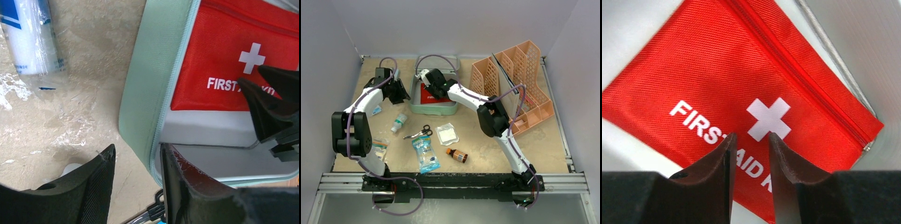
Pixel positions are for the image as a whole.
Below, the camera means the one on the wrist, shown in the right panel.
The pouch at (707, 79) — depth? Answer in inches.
Its depth is about 5.4 in.
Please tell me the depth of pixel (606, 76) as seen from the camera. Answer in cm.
It's 13.5 cm away.
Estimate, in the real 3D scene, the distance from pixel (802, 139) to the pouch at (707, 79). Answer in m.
Looks like 0.086 m.
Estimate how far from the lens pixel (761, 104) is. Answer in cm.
Estimated at 14.8 cm.
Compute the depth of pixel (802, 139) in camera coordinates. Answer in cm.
Roughly 16.0 cm.
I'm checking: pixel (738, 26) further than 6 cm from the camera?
yes
